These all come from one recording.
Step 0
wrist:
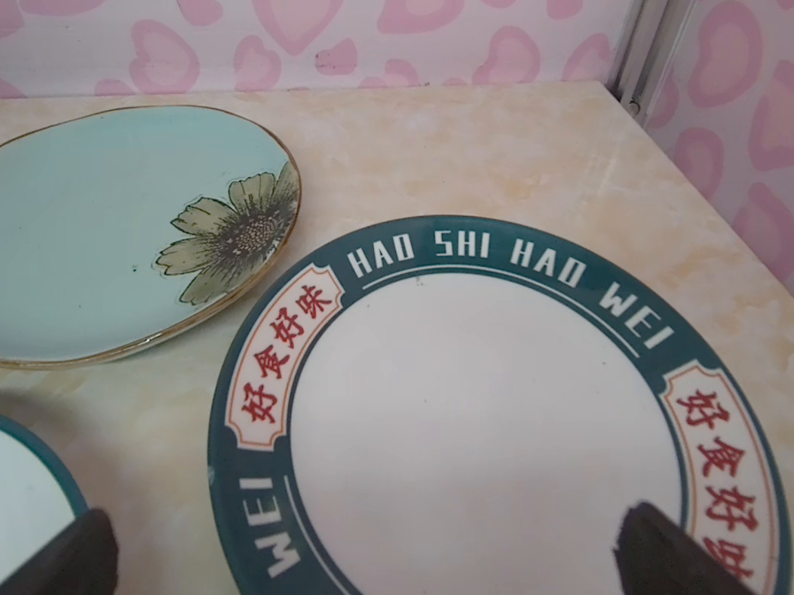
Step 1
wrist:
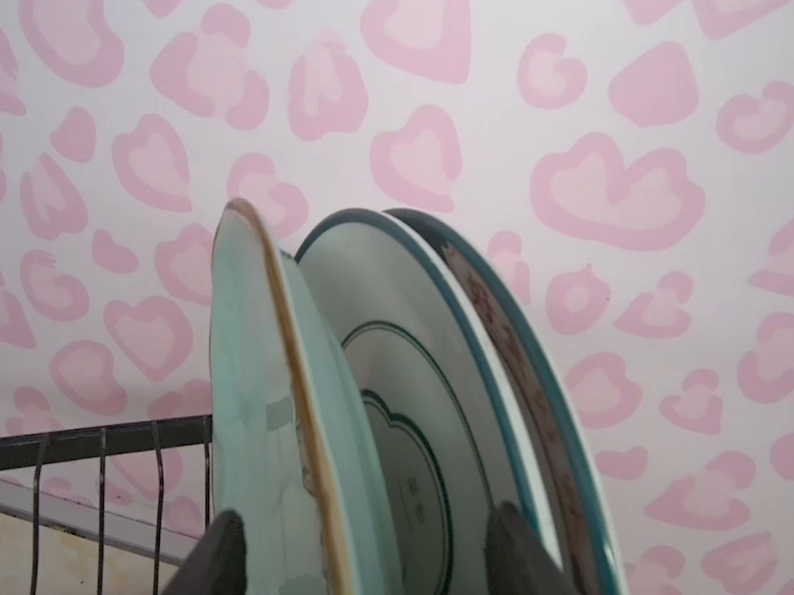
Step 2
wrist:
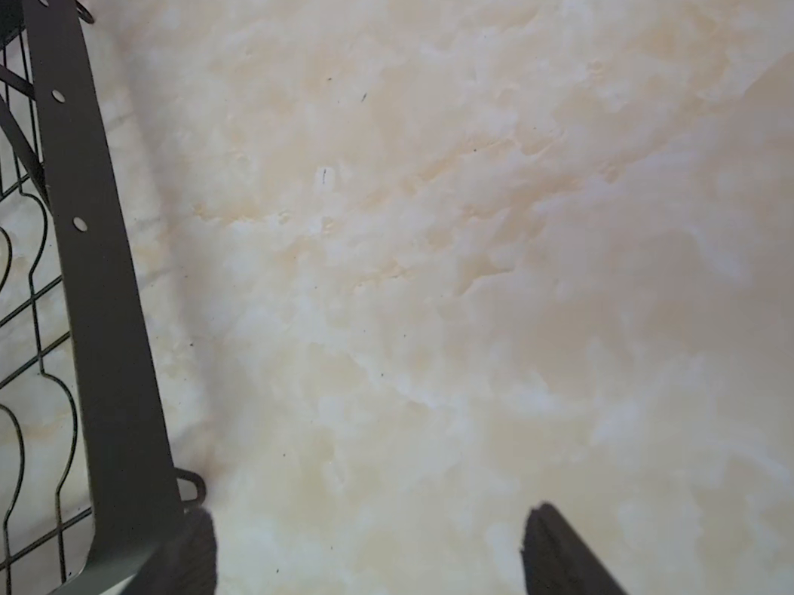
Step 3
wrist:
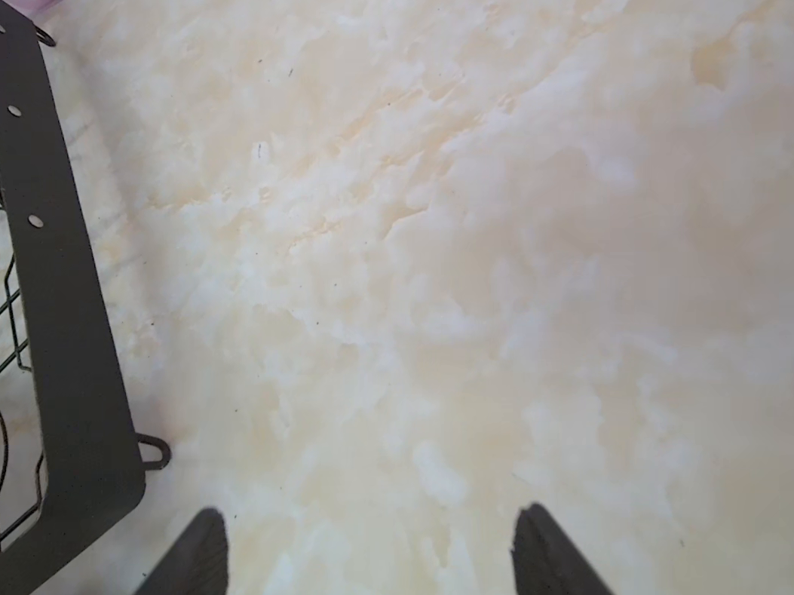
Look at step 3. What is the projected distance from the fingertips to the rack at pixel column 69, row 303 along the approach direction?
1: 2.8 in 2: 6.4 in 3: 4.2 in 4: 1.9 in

2: 6.4 in

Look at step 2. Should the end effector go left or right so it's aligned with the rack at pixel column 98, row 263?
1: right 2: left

2: left

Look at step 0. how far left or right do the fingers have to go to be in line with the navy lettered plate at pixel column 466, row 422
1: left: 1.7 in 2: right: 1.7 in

2: right: 1.7 in

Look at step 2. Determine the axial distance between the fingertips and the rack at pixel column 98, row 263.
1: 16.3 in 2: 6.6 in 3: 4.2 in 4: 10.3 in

2: 6.6 in

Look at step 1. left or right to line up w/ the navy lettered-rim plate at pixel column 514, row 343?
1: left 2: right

2: right

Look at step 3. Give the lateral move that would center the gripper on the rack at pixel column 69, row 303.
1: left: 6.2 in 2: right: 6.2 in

1: left: 6.2 in

